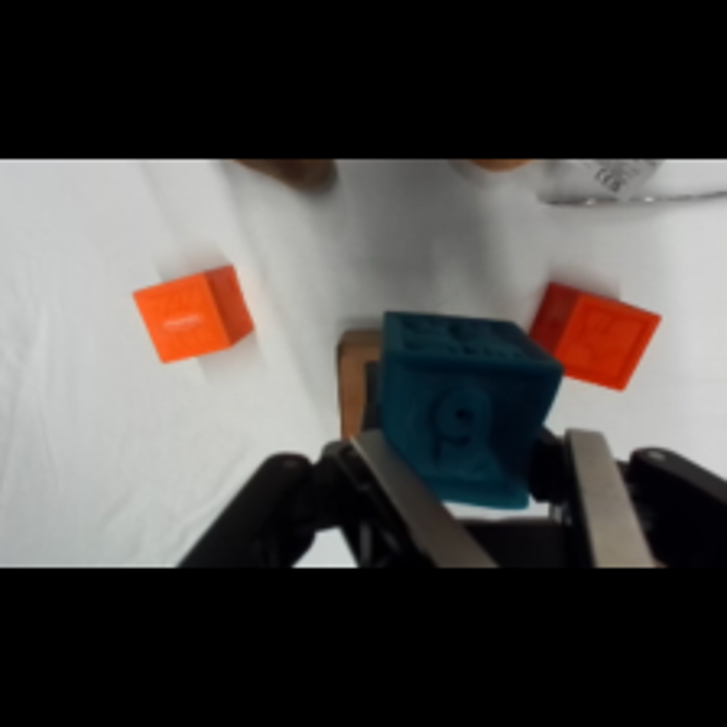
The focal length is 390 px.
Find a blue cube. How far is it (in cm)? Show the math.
Location: (465, 404)
Edge pixels: (380, 403), (542, 419)
Apparent size = √((542 - 380)² + (419 - 403)²) = 163 px
True size ≈ 5.1 cm
Depth = focal length × true size / apparent size = 390 × 5.1 / 163 = 12.2 cm
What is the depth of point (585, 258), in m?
0.288
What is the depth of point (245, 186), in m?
0.287
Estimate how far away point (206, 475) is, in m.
0.371
